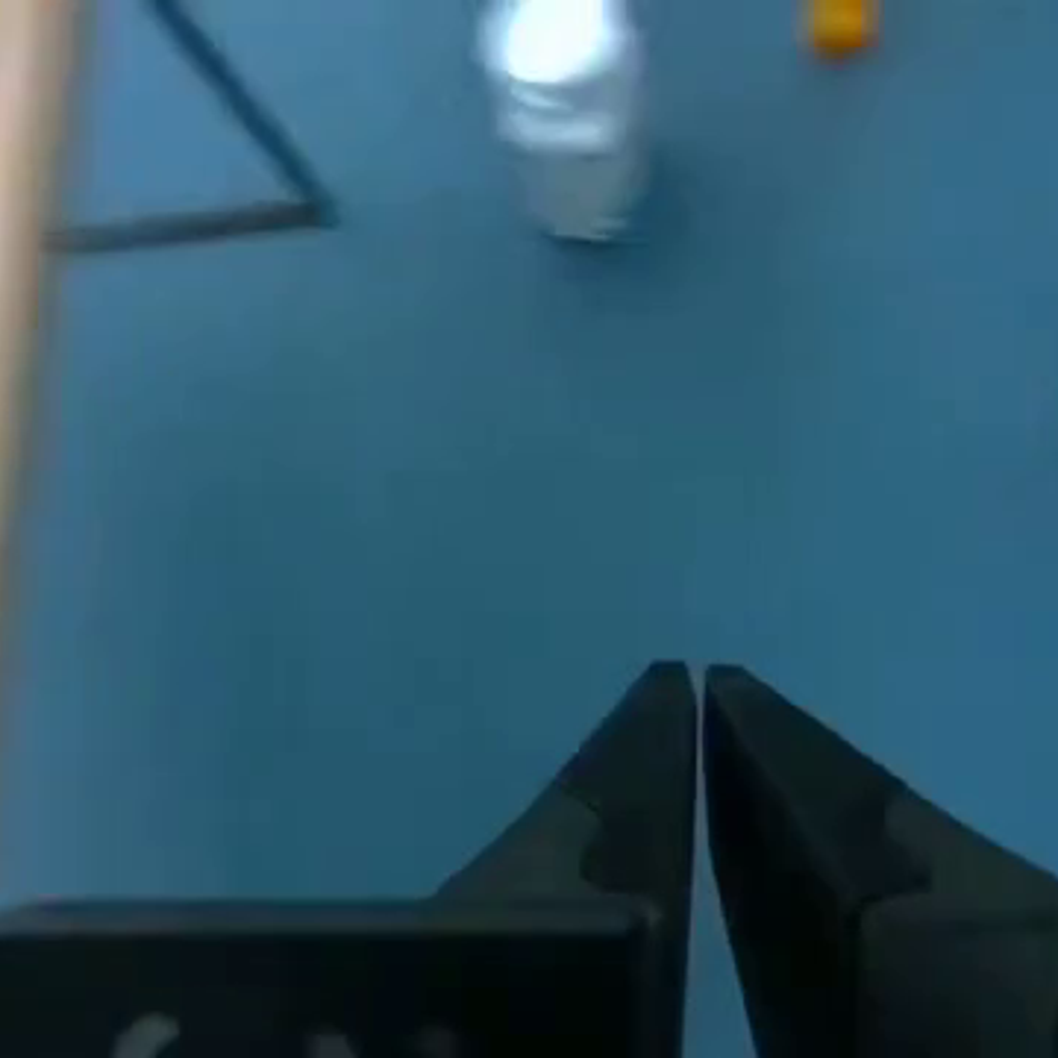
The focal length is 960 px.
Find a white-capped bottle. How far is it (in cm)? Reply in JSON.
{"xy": [559, 45], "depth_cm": 28.3}
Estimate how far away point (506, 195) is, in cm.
37.3
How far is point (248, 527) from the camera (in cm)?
35.7
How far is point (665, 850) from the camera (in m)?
0.064
